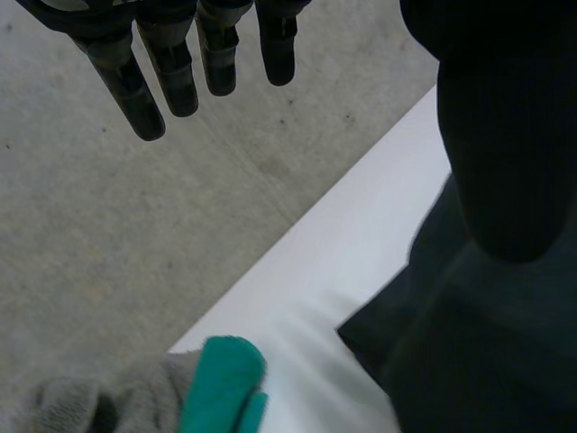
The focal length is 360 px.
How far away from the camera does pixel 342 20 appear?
664mm

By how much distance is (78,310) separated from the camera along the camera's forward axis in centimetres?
52.7

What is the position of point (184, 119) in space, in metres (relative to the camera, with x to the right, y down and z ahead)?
(-0.169, -0.161, 0.569)

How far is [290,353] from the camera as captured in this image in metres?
0.33

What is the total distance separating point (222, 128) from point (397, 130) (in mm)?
329

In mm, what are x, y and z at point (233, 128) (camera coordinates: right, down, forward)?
(-94, -154, 600)

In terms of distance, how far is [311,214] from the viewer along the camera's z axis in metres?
0.63

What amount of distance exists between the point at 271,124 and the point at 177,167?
0.18 meters

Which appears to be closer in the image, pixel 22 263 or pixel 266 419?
pixel 266 419

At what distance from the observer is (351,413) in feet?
0.77

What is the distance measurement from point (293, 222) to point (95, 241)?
1.061 ft

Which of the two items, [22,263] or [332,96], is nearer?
[22,263]

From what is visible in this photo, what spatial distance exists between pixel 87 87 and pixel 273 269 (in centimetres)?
38.5

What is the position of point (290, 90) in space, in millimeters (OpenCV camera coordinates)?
(2, -231, 634)

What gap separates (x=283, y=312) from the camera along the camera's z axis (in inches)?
15.94

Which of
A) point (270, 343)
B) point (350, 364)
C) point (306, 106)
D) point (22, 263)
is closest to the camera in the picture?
point (350, 364)

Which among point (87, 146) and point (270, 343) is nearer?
point (270, 343)

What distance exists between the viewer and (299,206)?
65.1 centimetres

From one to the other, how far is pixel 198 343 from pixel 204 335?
0.02 meters

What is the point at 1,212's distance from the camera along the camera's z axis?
1.594 feet

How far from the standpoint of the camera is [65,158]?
0.51 meters

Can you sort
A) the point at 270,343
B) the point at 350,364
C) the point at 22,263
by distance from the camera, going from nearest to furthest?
1. the point at 350,364
2. the point at 270,343
3. the point at 22,263

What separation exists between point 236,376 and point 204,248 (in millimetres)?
314
